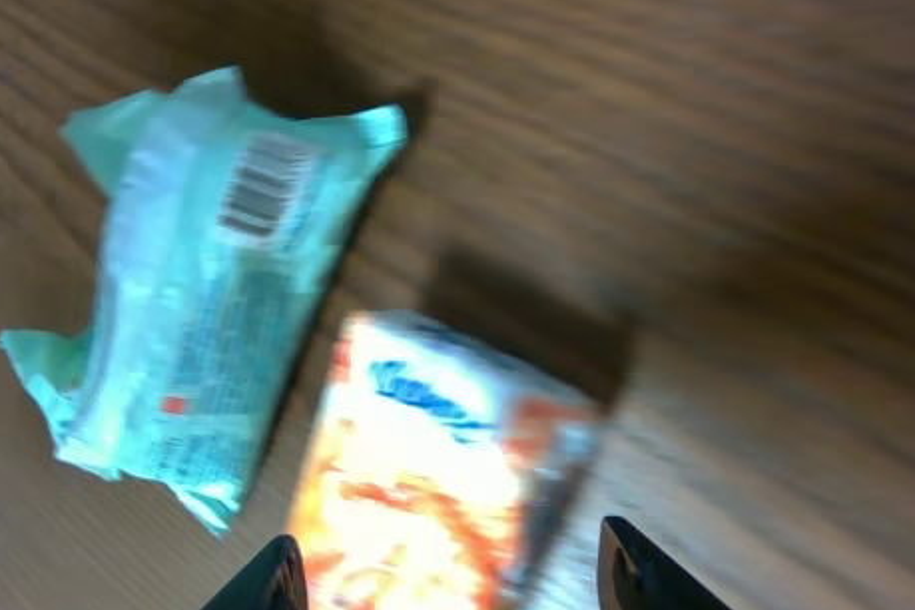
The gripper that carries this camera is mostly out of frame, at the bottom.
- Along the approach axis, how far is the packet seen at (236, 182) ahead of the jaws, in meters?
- 0.074 m
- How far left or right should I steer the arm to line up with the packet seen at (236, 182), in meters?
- Left: 0.044 m
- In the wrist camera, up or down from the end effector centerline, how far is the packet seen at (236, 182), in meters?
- Up: 0.045 m
